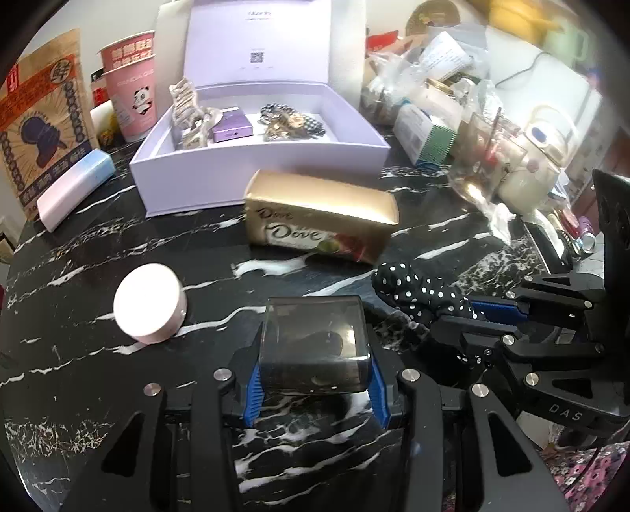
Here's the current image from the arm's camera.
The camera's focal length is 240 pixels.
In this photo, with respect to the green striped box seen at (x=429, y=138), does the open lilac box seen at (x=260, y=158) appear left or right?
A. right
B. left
B
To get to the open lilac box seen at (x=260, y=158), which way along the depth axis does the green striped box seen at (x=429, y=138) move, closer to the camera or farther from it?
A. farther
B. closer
B
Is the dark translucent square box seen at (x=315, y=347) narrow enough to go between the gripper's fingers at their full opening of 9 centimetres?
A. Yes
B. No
A
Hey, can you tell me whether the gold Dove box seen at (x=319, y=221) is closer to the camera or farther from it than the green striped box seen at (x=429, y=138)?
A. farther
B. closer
B
